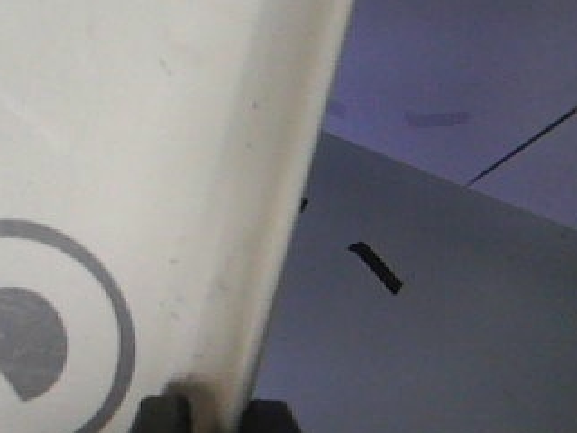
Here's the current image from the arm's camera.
- Can you tell how far the spot at pixel 430,83 is from the camera?
- About 71 centimeters
- Can you tell how far the spot at pixel 439,80 is from the camera?
- About 70 centimeters
- Can you tell how far the spot at pixel 475,248 is from the camera?
- About 109 centimeters
- Can you tell how far the spot at pixel 29,166 is from the camera?
- About 13 centimeters
- Can you tell how far the spot at pixel 307,36 is from the camera?
- About 13 centimeters
